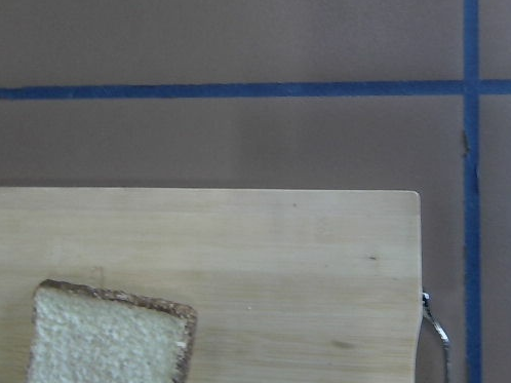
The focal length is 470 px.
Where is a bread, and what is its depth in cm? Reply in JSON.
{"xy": [111, 350], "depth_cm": 31.6}
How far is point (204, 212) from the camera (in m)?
0.33
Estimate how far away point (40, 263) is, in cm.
33.6
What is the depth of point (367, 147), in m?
0.33
